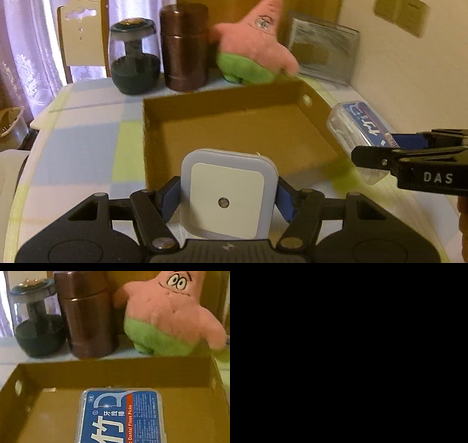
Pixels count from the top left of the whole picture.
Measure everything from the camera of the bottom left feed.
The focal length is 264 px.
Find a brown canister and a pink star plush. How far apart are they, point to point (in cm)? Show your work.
Brown canister: at (86, 308), depth: about 48.7 cm
Pink star plush: at (172, 304), depth: about 43.7 cm
Offset across the image: about 15.6 cm
Depth offset = 48.7 - 43.7 = 5.0 cm
Distance = sqrt(offset across the image^2 + depth offset^2) = sqrt(15.6^2 + 5.0^2) = 16.4 cm
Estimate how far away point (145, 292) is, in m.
0.466
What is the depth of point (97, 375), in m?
0.442
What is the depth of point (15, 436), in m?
0.391
